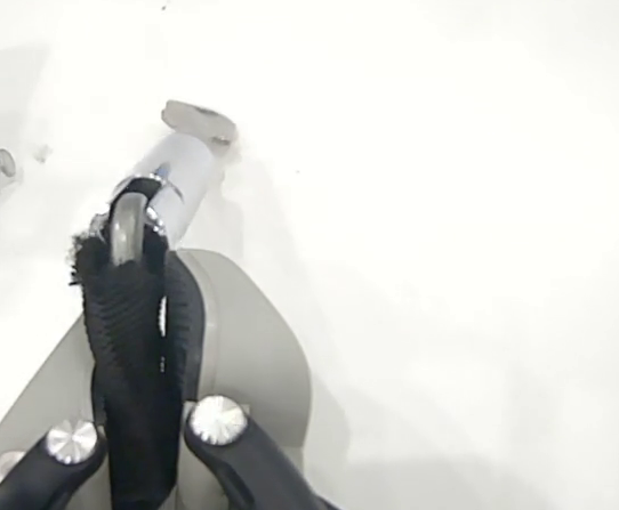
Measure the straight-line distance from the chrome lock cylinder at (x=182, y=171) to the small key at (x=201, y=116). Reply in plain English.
About 0.050 m, straight-line.

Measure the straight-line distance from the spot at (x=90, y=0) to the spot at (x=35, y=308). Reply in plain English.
About 0.155 m, straight-line.

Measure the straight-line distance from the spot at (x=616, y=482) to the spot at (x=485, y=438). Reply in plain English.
About 0.025 m, straight-line.

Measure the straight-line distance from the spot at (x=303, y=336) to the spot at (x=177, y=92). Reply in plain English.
About 0.107 m, straight-line.

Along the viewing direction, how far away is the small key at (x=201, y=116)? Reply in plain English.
Estimated at 0.182 m.

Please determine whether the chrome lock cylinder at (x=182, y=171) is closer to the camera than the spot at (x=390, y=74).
yep

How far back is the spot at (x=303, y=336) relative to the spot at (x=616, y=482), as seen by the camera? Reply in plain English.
I'd say 0.023 m.

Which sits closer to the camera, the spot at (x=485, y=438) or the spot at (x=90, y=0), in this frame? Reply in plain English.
The spot at (x=485, y=438) is nearer.

